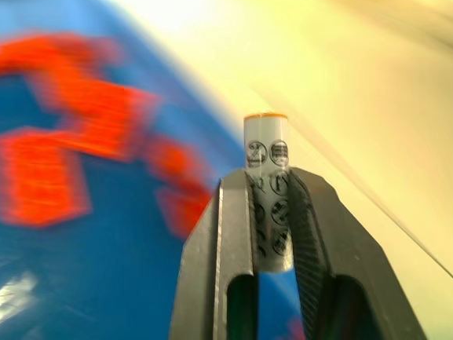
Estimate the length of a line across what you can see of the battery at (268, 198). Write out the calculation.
Real size ≈ 4.7 cm
Opposite edges: (265, 111), (271, 271)
Size in pixels = √((271 - 265)² + (271 - 111)²) = 160 px
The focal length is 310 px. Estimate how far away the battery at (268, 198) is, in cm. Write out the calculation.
Distance from the camera = focal length × real size / size in pixels = 310 × 4.7 / 160 = 9.1 cm
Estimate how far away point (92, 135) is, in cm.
20.6
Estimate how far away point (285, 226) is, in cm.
9.1
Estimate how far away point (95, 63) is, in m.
0.245
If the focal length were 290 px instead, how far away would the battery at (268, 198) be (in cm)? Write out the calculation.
Distance from the camera = focal length × real size / size in pixels = 290 × 4.7 / 160 = 8.5 cm
